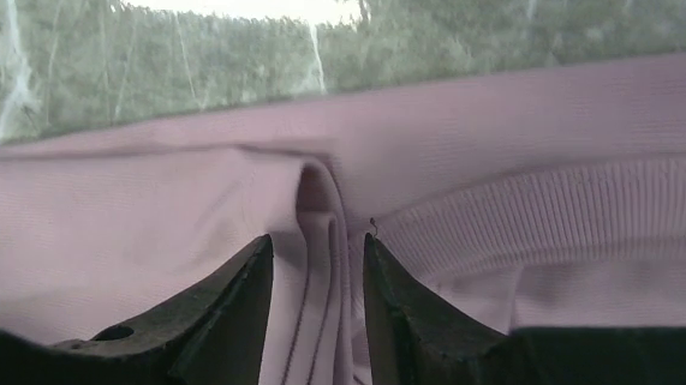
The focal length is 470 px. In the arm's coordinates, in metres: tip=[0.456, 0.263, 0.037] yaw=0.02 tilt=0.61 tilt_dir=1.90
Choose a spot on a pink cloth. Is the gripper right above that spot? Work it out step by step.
Pink cloth: pixel (541, 197)
Going straight down, the gripper lands at: (320, 240)
Offset right in the image ≈ 0.066 m
Offset up in the image ≈ 0.017 m
Image right, in the arm's axes = (cos(yaw), sin(yaw)) = (cos(0.02), sin(0.02)) = (1.000, 0.020)
Image up, in the arm's axes = (-sin(yaw), cos(yaw)) = (-0.020, 1.000)
Move = offset right * image right + offset up * image up = 0.066 * (1.000, 0.020) + 0.017 * (-0.020, 1.000) = (0.066, 0.018) m
Goal = tip + move = (0.456, 0.263) + (0.066, 0.018) = (0.522, 0.281) m
Distance to move = sqrt(0.066^2 + 0.018^2) = 0.068 m
Lined up (within 0.02 m)? 0.068 >= 0.02, so no
